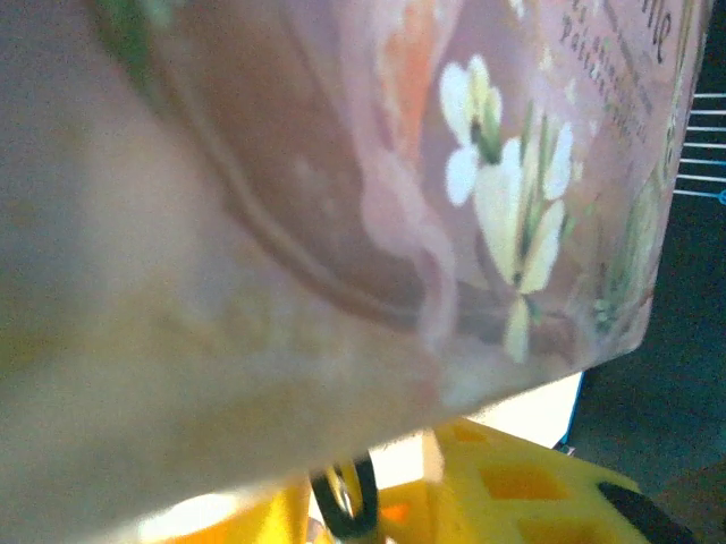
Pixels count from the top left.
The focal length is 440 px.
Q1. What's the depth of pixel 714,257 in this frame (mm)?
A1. 510

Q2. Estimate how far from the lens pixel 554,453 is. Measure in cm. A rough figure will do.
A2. 7

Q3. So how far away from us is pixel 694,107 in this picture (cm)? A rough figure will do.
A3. 51

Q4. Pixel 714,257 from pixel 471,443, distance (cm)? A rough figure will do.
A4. 59

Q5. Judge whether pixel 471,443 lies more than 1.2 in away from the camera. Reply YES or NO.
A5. YES

